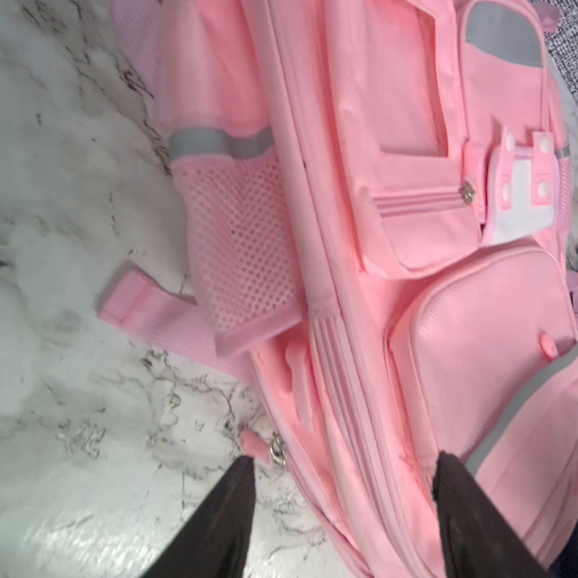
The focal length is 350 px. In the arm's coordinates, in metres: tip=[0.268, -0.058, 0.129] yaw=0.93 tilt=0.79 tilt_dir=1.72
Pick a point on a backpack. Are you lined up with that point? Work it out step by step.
Backpack: at (355, 104)
Spot straight below the gripper: (211, 380)
Gap right in the image ≈ 0.030 m
Gap up in the image ≈ 0.117 m
Image right, in the arm's axes = (cos(yaw), sin(yaw)) = (cos(0.93), sin(0.93)) = (0.598, 0.802)
Image up, in the arm's axes = (-sin(yaw), cos(yaw)) = (-0.802, 0.598)
Move = gap right · image right + gap up · image up = 0.030 · (0.598, 0.802) + 0.117 · (-0.802, 0.598) = (-0.076, 0.094) m
New position = tip + move = (0.268, -0.058) + (-0.076, 0.094) = (0.192, 0.036) m
Distance to move = √((-0.076)² + 0.094²) = 0.121 m
Lined up (within 0.02 m)? 0.121 ≥ 0.02, so no
